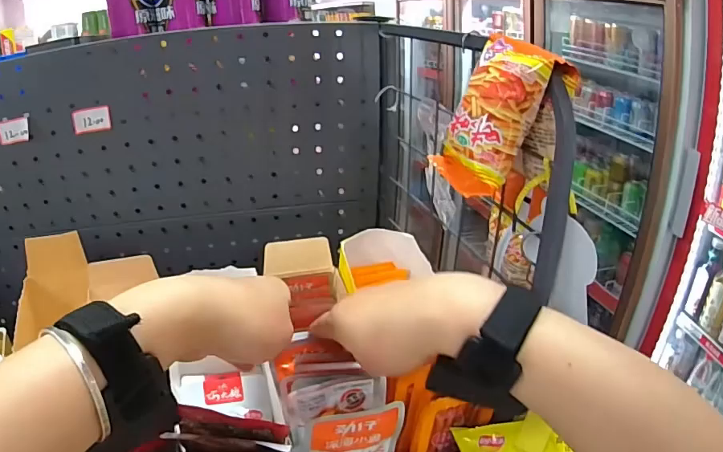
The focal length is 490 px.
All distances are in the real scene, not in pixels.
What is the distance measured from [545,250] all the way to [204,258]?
0.372 m

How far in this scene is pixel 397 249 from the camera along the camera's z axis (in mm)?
506

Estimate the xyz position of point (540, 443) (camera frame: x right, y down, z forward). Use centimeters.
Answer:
(14.0, 15.0, 32.0)

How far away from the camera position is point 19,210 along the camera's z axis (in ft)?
1.435

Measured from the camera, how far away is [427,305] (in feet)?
0.870

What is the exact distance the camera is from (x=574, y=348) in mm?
232

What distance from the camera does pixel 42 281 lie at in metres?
0.413

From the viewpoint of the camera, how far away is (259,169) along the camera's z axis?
1.681ft

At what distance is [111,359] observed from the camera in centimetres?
18.4

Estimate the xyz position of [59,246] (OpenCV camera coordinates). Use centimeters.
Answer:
(-29.0, 1.6, 41.3)

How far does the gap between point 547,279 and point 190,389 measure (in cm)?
33.2

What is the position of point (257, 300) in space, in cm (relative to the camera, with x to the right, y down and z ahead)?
(-5.6, 4.1, 26.1)

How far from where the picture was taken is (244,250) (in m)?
0.540

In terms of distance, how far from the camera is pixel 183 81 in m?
0.445
